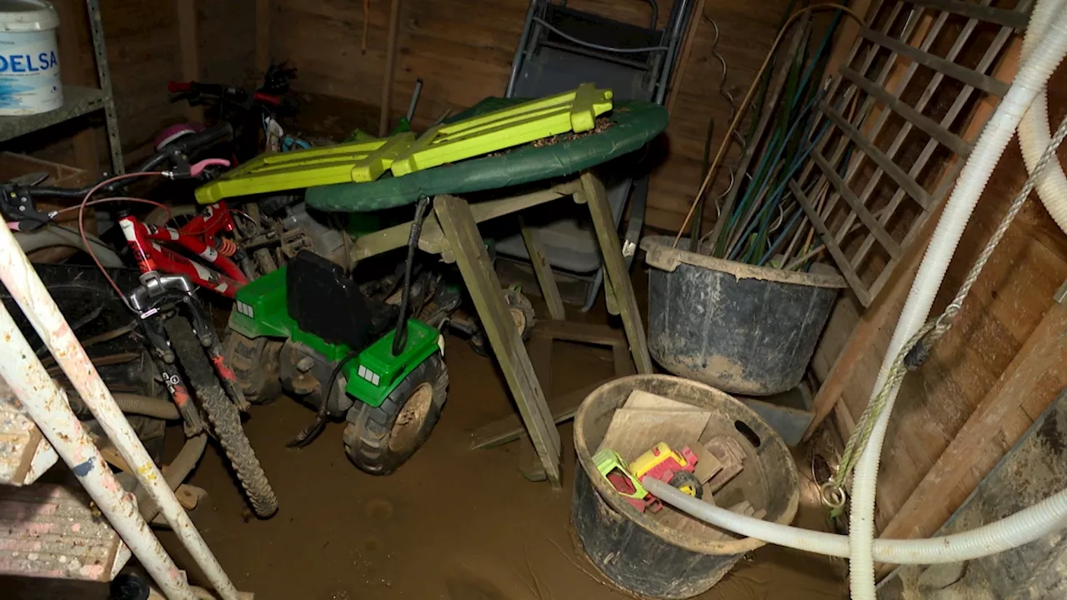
the bike fork at <172, 374> z-depth: 4 feet.
the wooden sawhorse at <488, 292> z distance from camera: 5 feet.
the surface at <306, 277> observed depth: 5 feet.
the bucket in water at <733, 319> observed depth: 5 feet.
est. distance the wooden sawhorse at <488, 292> to the wooden beam at <900, 272>: 3 feet.
measured depth of the black plastic bucket at <652, 539>: 4 feet.
the wooden beam at <900, 272> distance from viewpoint: 5 feet.
